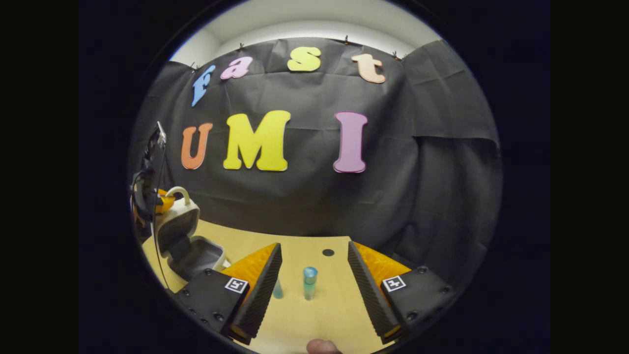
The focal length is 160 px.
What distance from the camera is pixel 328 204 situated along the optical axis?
0.797 metres

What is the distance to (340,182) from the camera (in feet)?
2.536

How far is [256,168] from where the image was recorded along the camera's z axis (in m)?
0.761

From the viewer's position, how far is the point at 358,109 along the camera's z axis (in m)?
0.701

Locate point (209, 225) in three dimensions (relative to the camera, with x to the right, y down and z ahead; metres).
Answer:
(-0.604, 0.228, 0.807)

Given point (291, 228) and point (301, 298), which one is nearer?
point (301, 298)

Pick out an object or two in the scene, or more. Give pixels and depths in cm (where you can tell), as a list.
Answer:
- bottle [310, 282]: 34.3 cm
- wooden table [295, 319]
- tube [277, 290]: 36.7 cm
- small white suitcase [189, 243]

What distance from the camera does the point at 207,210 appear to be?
0.817 m

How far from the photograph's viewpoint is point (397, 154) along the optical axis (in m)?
0.782

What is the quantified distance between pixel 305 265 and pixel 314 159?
1.727 ft

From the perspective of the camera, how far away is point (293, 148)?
2.408ft

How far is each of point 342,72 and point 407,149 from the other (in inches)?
24.75

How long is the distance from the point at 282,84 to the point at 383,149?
2.219ft

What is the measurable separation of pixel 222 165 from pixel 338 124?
2.142 feet

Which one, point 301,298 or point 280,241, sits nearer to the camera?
point 301,298

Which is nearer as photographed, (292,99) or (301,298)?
(301,298)

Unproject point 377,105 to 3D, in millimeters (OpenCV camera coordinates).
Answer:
(356, -521, 696)

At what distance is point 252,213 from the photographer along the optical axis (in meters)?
0.808
